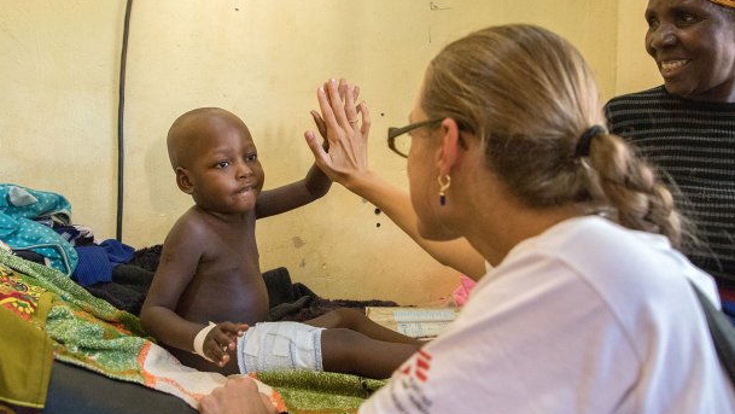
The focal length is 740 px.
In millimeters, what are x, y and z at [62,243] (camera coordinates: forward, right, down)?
(2176, -904, 107)

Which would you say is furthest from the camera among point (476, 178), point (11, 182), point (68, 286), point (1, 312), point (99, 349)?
point (11, 182)

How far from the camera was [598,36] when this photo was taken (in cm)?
280

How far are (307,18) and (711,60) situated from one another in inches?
54.2

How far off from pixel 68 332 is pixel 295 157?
120 centimetres

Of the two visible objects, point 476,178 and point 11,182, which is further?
point 11,182

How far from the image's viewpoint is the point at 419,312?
2371 millimetres

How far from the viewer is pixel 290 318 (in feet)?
7.34

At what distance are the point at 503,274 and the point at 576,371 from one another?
13cm

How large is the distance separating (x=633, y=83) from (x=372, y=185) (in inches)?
53.8

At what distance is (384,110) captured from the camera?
2.66m

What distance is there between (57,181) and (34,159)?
0.33 ft

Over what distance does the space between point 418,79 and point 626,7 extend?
819mm

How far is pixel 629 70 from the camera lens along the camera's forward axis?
2716 millimetres

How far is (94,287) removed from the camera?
7.10 feet

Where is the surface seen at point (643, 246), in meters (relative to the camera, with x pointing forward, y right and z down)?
(0.81, 0.30, 0.04)

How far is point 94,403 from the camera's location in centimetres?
132

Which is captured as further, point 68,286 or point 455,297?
point 455,297

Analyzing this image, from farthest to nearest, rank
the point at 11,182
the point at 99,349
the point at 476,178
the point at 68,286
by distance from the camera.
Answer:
the point at 11,182
the point at 68,286
the point at 99,349
the point at 476,178

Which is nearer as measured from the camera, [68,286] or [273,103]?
[68,286]

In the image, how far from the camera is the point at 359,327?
2.08m

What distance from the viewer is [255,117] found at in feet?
8.41

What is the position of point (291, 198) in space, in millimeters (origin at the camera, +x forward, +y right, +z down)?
(2163, -223, -25)
